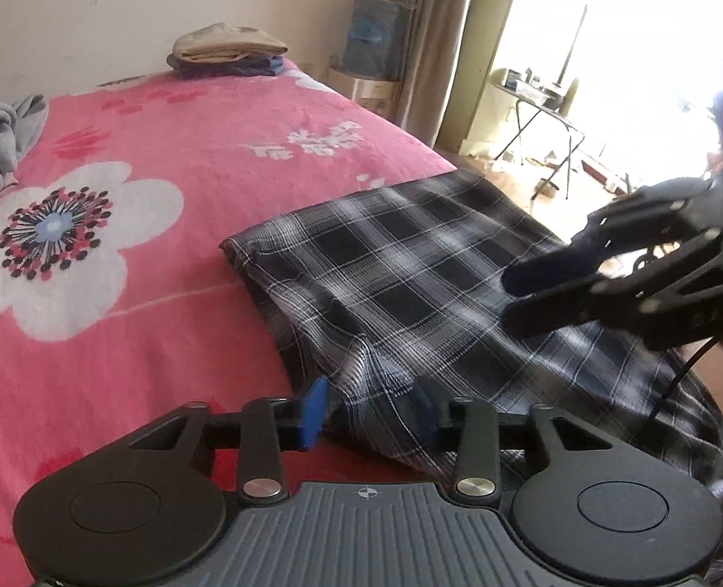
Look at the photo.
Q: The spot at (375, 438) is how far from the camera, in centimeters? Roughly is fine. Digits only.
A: 16
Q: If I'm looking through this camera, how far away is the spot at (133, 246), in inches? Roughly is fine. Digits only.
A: 9
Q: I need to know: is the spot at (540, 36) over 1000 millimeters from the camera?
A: Yes.
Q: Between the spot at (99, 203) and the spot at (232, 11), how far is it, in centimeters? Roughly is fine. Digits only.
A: 136
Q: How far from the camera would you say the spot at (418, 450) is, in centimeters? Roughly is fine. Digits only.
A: 16
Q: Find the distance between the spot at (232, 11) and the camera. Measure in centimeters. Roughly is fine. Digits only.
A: 106
